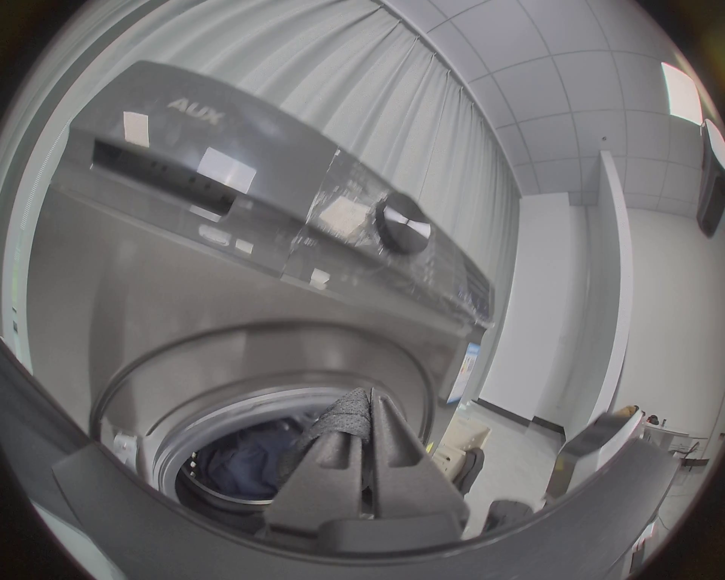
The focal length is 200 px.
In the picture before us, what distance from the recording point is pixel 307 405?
15.8 centimetres

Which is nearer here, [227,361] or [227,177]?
[227,177]

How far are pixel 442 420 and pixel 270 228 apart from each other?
1.324ft

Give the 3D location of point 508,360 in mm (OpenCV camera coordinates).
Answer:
(1705, 835, 1885)

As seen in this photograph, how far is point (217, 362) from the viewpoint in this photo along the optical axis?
0.120m

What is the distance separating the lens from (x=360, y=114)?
2.280ft

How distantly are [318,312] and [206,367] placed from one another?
98mm

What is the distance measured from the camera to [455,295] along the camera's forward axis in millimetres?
245

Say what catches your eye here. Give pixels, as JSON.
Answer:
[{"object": "cloth", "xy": [344, 412]}]

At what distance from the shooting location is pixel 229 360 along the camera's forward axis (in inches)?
4.92

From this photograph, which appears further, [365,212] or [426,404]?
[426,404]

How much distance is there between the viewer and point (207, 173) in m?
0.086

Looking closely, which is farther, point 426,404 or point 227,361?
point 426,404

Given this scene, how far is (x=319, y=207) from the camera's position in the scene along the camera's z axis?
132mm

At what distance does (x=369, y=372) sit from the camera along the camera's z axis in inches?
7.97

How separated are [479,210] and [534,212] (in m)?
1.650

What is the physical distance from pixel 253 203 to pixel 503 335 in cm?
267.1

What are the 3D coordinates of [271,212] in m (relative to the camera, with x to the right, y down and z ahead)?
(-0.059, -0.051, 0.116)
